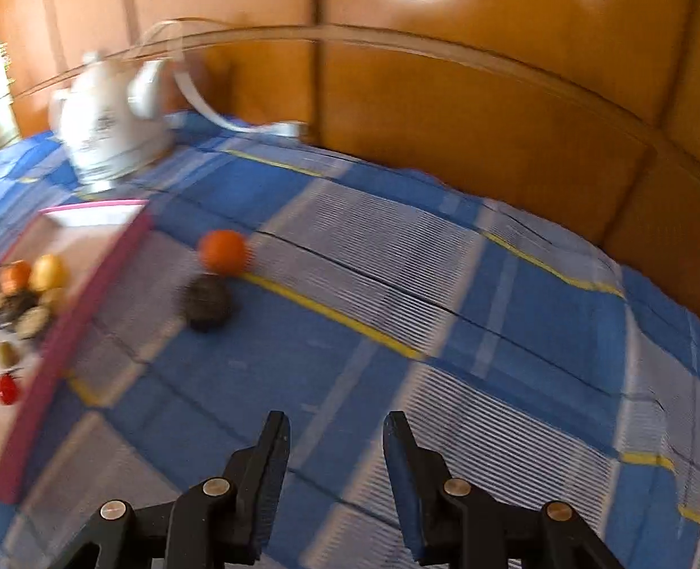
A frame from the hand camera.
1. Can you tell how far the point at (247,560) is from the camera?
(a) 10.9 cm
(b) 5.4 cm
b
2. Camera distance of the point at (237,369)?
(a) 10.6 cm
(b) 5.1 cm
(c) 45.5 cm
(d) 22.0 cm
d
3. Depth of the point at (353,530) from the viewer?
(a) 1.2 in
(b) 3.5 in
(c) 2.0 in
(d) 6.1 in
d
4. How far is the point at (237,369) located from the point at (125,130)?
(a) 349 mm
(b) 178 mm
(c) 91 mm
a
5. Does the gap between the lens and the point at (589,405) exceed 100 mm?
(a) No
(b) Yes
b
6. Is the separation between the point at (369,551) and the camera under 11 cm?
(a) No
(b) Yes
a
